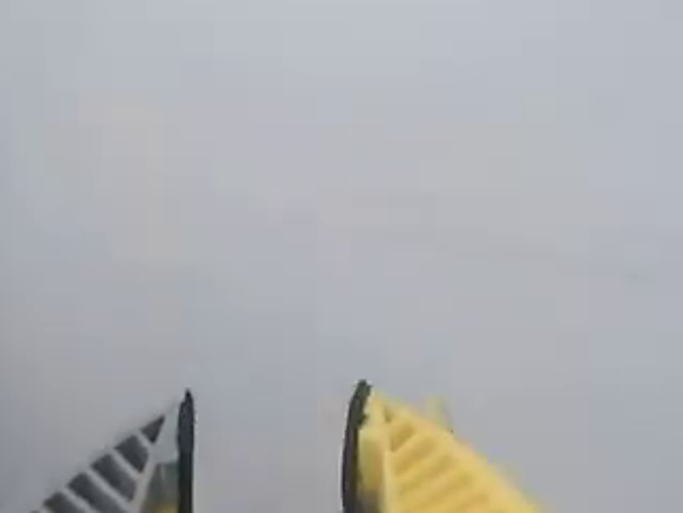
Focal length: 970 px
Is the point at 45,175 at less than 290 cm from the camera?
yes
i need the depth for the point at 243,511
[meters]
It's about 1.041 m away.
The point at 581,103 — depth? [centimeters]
Roughly 73.4 cm.
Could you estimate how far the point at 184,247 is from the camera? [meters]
I'd say 1.038 m.
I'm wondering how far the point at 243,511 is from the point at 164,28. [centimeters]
Estimated: 51.9 cm.
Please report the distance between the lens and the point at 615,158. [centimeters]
Close to 72.5 cm.
